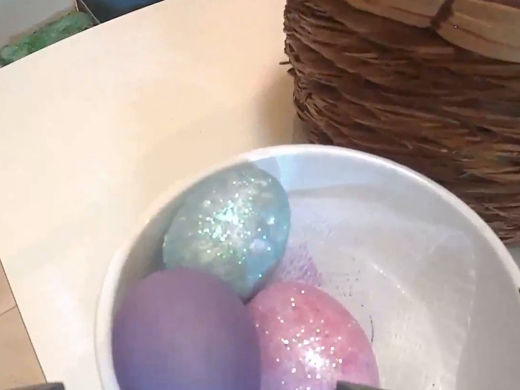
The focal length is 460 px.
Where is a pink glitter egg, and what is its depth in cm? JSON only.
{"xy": [309, 349], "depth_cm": 13.0}
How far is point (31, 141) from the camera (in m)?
0.272
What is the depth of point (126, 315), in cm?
12.3
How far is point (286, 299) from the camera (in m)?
0.143
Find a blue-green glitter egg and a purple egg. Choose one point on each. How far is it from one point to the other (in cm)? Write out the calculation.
Blue-green glitter egg: at (227, 231), depth ≈ 14.9 cm
Purple egg: at (184, 363), depth ≈ 11.2 cm
Difference across the image ≈ 3.7 cm
Depth difference = 14.9 - 11.2 = 3.7 cm
Total distance = √(difference across the image² + depth difference²) = √(3.7² + 3.7²) = 5.2 cm
